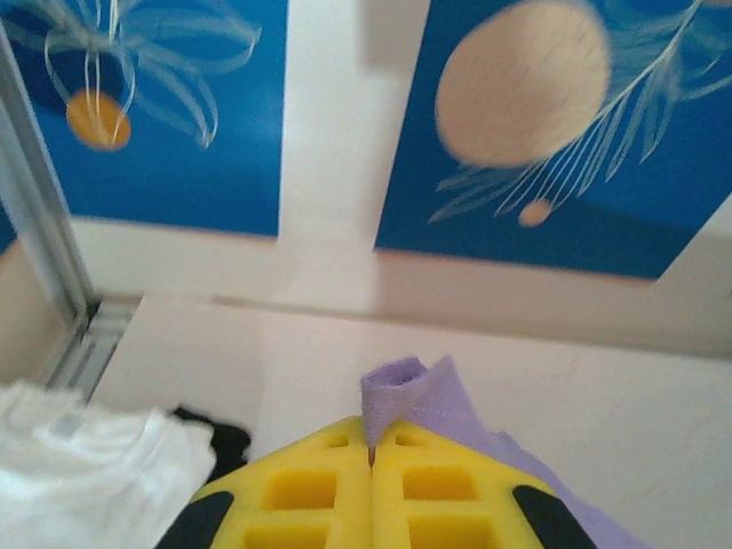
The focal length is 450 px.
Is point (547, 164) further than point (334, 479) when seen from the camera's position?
Yes

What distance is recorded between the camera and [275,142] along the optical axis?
0.482 m

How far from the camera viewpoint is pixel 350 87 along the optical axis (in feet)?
1.454

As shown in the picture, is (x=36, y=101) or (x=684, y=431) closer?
(x=36, y=101)

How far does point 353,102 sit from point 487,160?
164mm

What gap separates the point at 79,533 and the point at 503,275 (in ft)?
1.780

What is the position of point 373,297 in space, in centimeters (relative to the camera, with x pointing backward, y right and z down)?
(-65.2, 1.0, 3.5)

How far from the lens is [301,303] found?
0.656 meters

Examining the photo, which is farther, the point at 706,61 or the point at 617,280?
the point at 617,280

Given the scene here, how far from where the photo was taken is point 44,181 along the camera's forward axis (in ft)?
1.622

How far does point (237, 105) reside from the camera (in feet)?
1.485

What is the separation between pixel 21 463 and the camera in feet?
1.295

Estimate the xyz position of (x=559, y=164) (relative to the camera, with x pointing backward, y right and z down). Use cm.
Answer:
(-50.8, 21.9, -12.4)

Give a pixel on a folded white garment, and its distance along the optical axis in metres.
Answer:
(80, 480), 0.397 metres

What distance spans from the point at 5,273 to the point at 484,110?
0.544 meters

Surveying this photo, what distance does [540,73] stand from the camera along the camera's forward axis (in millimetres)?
438

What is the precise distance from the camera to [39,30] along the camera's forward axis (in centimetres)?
40.0
